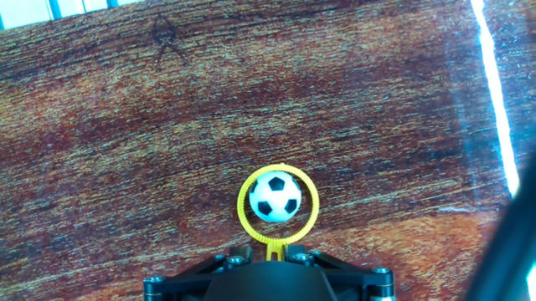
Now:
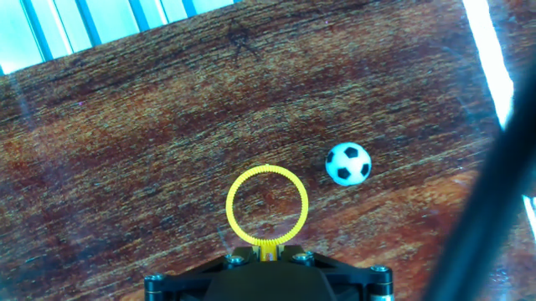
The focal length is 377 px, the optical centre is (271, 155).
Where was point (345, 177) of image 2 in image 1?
[266, 213]
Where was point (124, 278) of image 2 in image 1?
[6, 300]
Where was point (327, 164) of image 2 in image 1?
[250, 194]
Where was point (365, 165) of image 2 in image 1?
[292, 201]
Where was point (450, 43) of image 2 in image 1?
[414, 67]
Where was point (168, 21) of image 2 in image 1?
[85, 10]
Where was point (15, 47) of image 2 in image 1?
out of view
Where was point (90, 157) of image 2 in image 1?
out of view
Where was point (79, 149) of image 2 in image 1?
out of view
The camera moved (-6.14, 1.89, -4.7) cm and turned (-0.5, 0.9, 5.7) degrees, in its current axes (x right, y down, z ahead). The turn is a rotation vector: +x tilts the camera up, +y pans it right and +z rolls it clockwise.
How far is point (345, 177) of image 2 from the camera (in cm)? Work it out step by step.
Match in image 1: (266, 213)
Lens distortion: small
Without the rotation = (266, 213) rotated by (0.5, -0.9, -5.7) degrees = (266, 210)
Shift in x = 266 - 345 = -79 px
Pixels from centre = 266 - 271 = -5 px
Depth = (focal length * move right - pixels from centre * move ahead) / shift = (377 * (-6.14) - (-5) * (-4.7)) / (-79) = (-2314.78 - 23.5) / (-79) = -2338.28 / (-79) = 29.6 cm
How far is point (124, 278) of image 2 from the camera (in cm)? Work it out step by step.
Match in image 1: (6, 300)
Lens distortion: small
Without the rotation = (6, 300) rotated by (0.5, -0.9, -5.7) degrees = (14, 324)
Shift in x = 14 - 124 = -110 px
Pixels from centre = 14 - 271 = -257 px
Depth = (focal length * move right - pixels from centre * move ahead) / shift = (377 * (-6.14) - (-257) * (-4.7)) / (-110) = (-2314.78 - 1207.9) / (-110) = -3522.68 / (-110) = 32.0 cm
